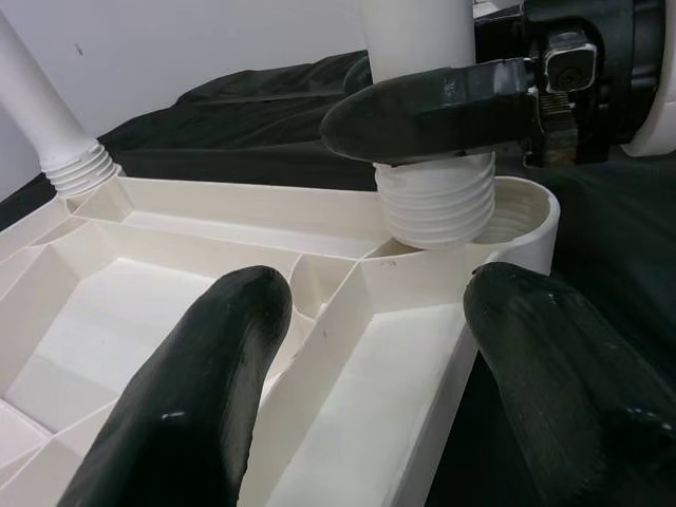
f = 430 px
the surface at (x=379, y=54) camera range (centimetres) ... 12
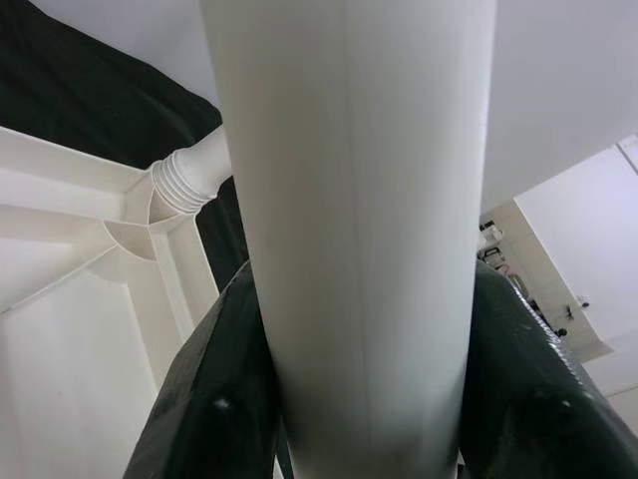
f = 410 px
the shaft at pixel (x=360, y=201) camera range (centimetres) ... 5
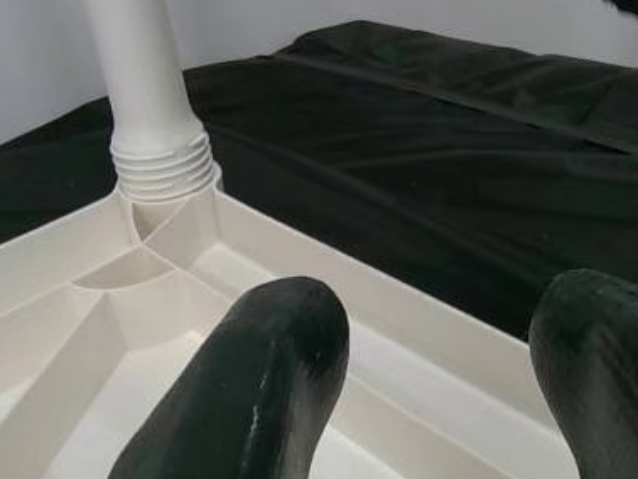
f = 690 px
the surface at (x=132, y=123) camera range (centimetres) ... 35
